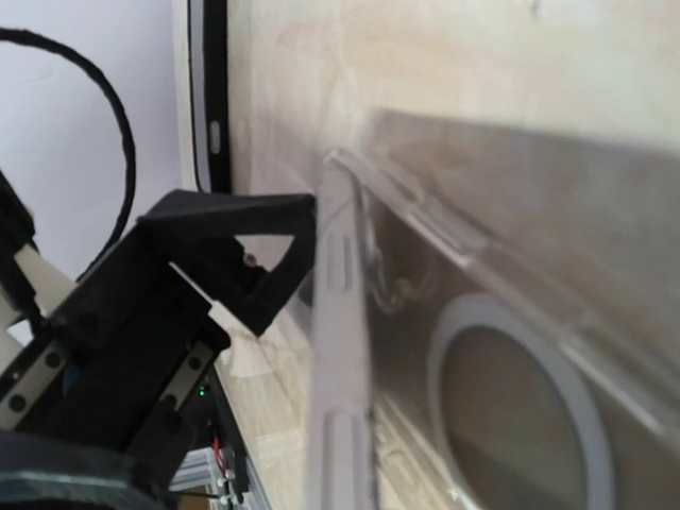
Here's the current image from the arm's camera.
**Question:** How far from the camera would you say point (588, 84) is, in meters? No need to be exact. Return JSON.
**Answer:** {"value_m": 0.07}

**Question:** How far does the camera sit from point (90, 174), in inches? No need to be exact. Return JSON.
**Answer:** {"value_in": 24}

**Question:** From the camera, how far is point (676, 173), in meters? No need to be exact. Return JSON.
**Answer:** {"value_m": 0.06}

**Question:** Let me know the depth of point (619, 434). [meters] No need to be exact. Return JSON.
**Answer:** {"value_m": 0.07}

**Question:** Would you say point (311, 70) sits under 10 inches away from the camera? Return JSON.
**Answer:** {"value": true}

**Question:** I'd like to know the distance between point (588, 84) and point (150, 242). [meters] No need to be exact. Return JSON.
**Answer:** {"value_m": 0.17}

